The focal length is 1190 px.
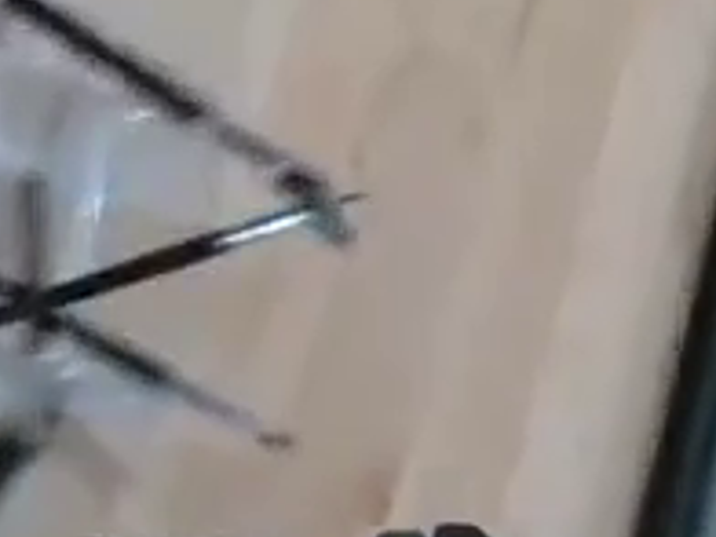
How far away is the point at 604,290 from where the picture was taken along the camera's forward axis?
0.466m

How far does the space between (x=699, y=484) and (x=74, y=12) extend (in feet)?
0.947

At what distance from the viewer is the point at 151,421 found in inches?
14.22

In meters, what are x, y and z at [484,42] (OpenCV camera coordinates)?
(0.045, -0.082, 0.447)

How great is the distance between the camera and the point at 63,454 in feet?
1.135

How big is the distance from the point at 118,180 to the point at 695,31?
10.46 inches

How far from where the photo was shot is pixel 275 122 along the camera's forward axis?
1.302 feet

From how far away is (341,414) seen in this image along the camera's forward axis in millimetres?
397

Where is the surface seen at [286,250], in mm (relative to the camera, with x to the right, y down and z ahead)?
(-24, -5, 393)

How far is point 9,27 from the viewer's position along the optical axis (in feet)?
1.154

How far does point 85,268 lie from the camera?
1.169 ft

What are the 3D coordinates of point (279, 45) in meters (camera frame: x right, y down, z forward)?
(-0.027, -0.073, 0.401)

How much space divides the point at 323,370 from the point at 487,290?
0.076m

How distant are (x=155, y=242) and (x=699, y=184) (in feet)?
0.795

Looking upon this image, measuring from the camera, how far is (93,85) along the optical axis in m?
0.364

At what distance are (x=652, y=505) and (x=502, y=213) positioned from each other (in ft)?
0.429

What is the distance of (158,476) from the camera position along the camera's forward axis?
361 millimetres

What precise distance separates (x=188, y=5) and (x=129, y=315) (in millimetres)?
102
